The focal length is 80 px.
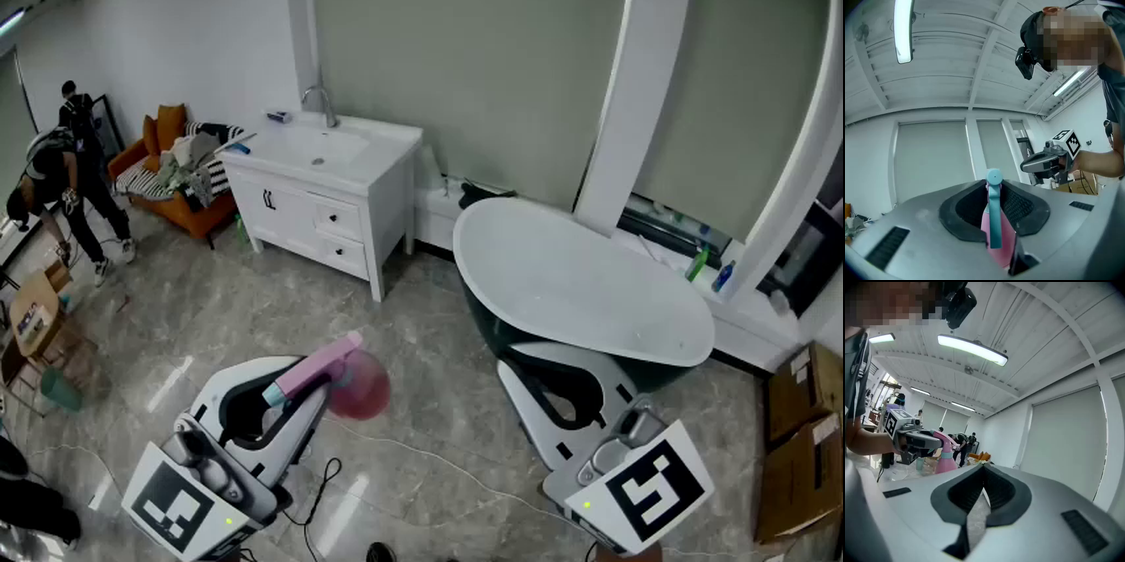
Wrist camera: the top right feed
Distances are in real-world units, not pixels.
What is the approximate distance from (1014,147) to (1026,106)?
4.036ft

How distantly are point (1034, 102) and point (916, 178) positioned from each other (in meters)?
2.988

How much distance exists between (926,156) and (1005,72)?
206.4cm

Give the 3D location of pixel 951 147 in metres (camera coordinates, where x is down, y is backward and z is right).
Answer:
(0.138, -1.498, -0.621)

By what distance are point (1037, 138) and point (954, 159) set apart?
2.168 m

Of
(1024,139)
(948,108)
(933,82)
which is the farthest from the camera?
(1024,139)

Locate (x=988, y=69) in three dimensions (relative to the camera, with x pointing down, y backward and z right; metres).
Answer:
(-1.186, -1.132, 0.043)

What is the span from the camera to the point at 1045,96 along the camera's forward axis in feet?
5.899

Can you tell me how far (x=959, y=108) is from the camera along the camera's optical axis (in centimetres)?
165.7

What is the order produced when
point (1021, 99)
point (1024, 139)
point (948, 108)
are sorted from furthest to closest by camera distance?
point (1024, 139), point (1021, 99), point (948, 108)

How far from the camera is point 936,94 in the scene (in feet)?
4.412

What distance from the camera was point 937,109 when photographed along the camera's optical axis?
4.900 feet

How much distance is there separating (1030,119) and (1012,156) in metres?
1.356

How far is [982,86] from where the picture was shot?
1415 millimetres

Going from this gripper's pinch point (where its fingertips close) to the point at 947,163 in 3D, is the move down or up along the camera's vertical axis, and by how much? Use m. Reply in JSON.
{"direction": "down", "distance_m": 0.365}

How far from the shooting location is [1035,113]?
7.450ft

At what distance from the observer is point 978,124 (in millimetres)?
1840

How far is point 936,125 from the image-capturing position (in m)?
1.553

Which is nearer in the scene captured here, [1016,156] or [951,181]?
[951,181]

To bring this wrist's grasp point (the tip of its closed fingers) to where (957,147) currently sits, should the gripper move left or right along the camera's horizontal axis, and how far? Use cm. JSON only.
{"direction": "left", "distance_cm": 53.8}

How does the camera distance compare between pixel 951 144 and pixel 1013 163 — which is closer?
pixel 951 144

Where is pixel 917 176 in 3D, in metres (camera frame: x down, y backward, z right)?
(0.614, -1.135, -1.158)

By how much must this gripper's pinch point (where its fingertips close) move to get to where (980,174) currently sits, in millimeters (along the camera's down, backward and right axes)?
(529, -1214, -88)

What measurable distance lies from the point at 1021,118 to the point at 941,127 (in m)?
2.100

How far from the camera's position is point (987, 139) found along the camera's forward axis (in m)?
1.770

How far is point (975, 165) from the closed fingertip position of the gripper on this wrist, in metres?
1.317

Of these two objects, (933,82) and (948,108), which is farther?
(948,108)
